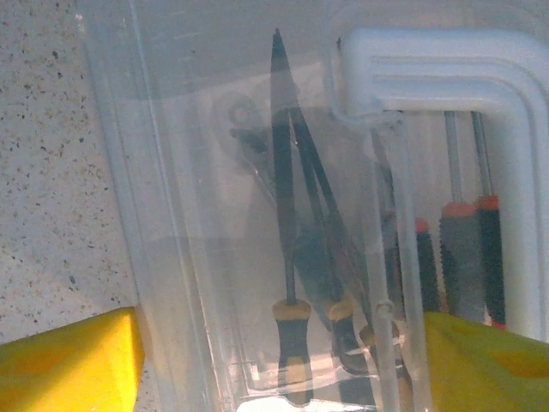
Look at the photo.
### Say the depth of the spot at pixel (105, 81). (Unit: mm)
197mm

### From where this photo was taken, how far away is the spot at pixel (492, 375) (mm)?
61mm

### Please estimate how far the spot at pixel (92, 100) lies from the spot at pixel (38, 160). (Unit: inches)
2.1in

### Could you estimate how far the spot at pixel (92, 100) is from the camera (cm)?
20.0cm

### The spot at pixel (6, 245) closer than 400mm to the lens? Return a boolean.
true

